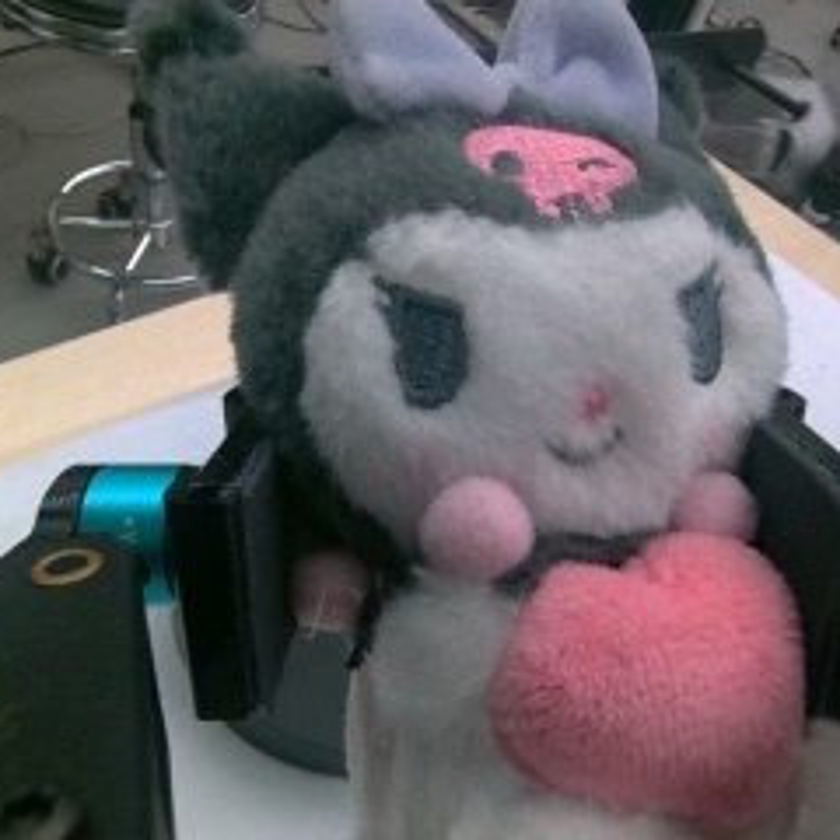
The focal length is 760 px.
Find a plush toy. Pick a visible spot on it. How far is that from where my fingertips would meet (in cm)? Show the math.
Where the fingertips would meet: at (502, 470), depth ~ 11.4 cm
Plush toy: at (484, 260), depth ~ 7.5 cm
Ahead = object depth - fingertip depth = 7.5 - 11.4 = -3.9 cm
Right of the fingertips ~ -0.5 cm
Down from the fingertips ~ -2.3 cm
Distance = sqrt(ahead**2 + right**2 + down**2) = sqrt((-3.9)**2 + (-0.5)**2 + (-2.3)**2) = 4.6 cm
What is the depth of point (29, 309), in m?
1.206
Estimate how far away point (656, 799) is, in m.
0.065
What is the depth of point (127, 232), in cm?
134.2
